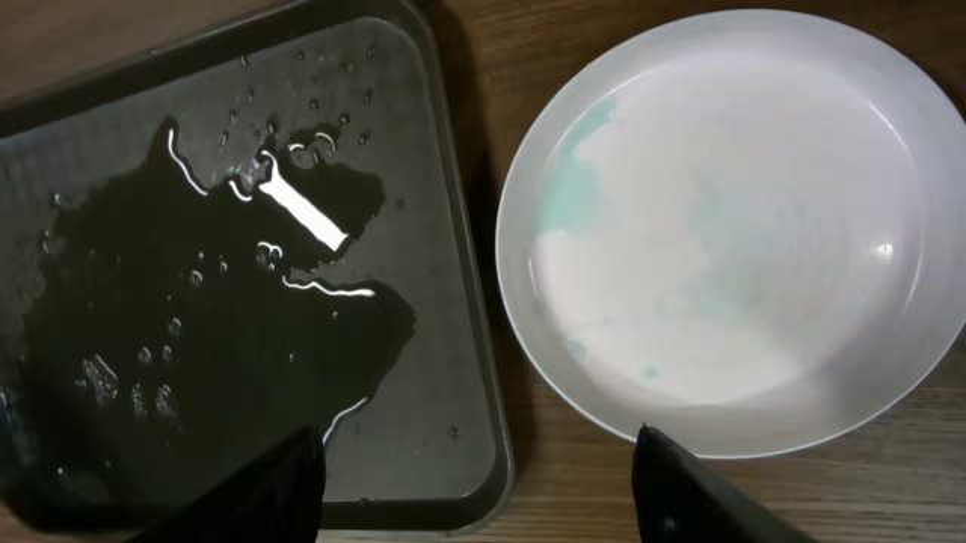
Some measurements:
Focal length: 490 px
Quick one: lateral offset from the jaws to the tray at (313, 61)? Answer: Left 93 mm
What is the distance between the camera and the tray at (313, 61)? Answer: 269 mm
Seen from my wrist camera, is the tray at (313, 61) above or below my line, and how far? Answer: Up 64 mm
